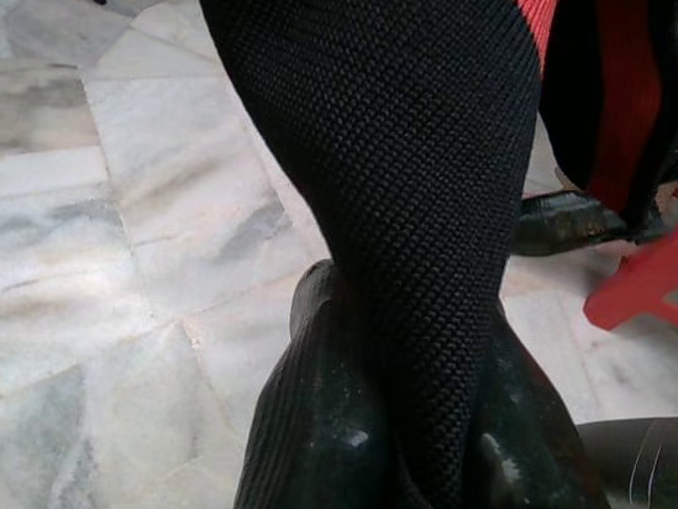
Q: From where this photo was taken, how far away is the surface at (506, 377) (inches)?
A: The range from the camera to the surface at (506, 377) is 2.4 in.
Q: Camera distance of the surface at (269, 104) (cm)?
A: The surface at (269, 104) has a depth from the camera of 6.2 cm.
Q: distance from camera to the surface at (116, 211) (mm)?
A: Looking through the camera, the surface at (116, 211) is about 1038 mm away.
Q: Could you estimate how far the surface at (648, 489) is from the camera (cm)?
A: In camera coordinates, the surface at (648, 489) has a depth of 31.4 cm.
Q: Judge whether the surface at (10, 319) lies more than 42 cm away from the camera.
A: yep
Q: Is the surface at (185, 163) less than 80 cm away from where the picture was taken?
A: nope
